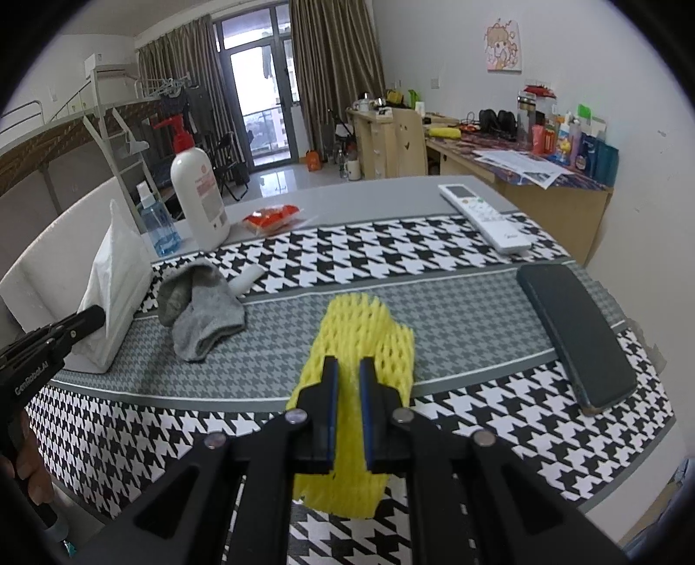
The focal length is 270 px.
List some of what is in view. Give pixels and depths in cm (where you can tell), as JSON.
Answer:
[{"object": "blue spray bottle", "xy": [158, 226], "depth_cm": 32.5}, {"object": "red snack packet", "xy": [271, 215], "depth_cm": 32.8}, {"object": "white remote", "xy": [486, 217], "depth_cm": 28.3}, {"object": "dark case", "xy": [573, 334], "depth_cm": 15.6}, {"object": "yellow foam net", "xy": [360, 330]}, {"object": "white pump bottle", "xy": [197, 196], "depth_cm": 28.0}]

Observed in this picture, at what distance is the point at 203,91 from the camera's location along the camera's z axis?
2289 mm

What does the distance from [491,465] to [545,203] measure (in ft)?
2.310

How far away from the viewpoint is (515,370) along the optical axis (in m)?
0.160

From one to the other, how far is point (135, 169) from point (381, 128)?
2870mm

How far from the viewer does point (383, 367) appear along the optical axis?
0.124 m

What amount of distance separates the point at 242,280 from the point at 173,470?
228 millimetres

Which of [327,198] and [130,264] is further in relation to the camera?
[327,198]

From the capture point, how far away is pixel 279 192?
258.2 cm

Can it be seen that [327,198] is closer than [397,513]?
No

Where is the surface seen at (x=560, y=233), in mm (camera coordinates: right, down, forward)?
(631, -184, 585)

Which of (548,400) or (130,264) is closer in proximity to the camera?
(548,400)

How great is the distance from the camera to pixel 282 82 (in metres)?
2.658

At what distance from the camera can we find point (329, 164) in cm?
312.0

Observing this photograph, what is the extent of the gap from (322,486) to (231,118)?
401.6cm

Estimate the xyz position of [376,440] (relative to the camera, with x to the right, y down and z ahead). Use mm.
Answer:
(8, 42, 69)

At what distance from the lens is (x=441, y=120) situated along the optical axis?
139.4 centimetres

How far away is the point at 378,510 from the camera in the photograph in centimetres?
10.9
